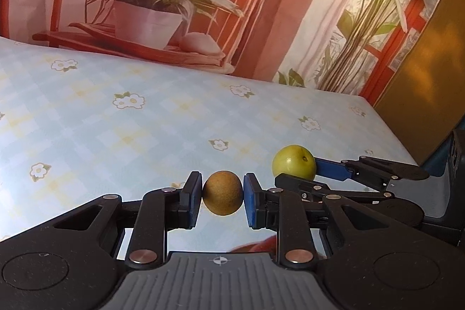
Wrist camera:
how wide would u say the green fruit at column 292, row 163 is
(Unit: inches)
1.8 inches

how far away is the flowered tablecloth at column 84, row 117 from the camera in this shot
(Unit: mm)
309 millimetres

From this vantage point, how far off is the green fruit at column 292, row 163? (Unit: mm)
253 millimetres

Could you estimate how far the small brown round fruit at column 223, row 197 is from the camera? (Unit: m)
0.133 metres

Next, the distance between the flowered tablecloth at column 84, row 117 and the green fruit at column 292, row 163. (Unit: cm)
25.4 centimetres

